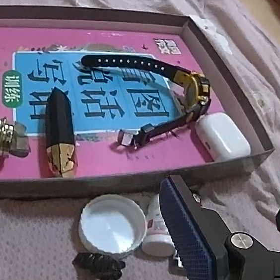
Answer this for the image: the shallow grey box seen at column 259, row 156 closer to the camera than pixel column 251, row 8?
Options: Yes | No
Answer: Yes
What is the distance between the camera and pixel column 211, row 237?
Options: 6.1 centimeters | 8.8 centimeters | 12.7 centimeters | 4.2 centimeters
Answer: 8.8 centimeters
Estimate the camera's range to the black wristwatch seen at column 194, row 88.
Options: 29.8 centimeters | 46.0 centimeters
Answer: 29.8 centimeters
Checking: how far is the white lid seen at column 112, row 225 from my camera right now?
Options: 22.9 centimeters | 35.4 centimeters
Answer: 22.9 centimeters
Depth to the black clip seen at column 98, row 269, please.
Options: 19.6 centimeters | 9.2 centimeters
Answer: 19.6 centimeters
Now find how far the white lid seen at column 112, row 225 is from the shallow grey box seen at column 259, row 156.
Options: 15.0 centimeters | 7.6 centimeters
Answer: 15.0 centimeters
